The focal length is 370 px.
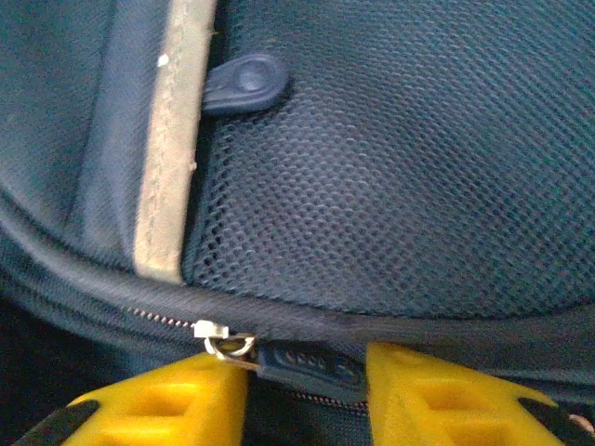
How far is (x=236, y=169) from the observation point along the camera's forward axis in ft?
0.26

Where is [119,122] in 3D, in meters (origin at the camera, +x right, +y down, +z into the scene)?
(-0.039, -0.023, 0.079)

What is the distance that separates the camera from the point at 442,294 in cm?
7.6

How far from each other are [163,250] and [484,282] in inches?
2.61

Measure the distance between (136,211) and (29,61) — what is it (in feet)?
0.17

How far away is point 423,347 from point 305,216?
39 millimetres

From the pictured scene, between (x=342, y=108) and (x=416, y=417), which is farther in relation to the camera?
(x=342, y=108)

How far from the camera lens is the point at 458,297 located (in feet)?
0.25

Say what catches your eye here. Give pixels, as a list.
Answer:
- mesh pocket [400,167]

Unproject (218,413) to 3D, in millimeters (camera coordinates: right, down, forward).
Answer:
(-14, 34, 66)

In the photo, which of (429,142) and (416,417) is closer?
(416,417)

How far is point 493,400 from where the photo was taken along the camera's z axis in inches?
2.46

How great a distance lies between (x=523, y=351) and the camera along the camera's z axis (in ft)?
0.26

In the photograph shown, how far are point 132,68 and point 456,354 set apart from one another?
9.7 centimetres

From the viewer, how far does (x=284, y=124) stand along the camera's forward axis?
80mm

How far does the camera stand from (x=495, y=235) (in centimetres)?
8.1

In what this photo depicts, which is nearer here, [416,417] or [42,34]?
[416,417]

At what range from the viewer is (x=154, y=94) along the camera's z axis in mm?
77
